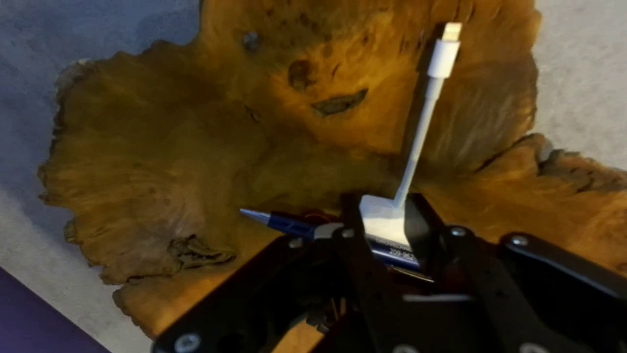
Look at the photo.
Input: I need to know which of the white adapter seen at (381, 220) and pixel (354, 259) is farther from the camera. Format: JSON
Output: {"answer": "white adapter seen at (381, 220)"}
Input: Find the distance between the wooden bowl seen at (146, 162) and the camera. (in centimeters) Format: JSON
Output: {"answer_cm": 16.5}
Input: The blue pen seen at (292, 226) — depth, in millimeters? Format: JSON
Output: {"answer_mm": 173}
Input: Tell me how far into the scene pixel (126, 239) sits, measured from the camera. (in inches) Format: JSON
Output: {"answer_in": 6.8}
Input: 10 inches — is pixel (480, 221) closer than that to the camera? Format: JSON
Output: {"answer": true}
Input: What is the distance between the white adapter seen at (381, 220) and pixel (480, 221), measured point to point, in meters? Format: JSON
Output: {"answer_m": 0.046}
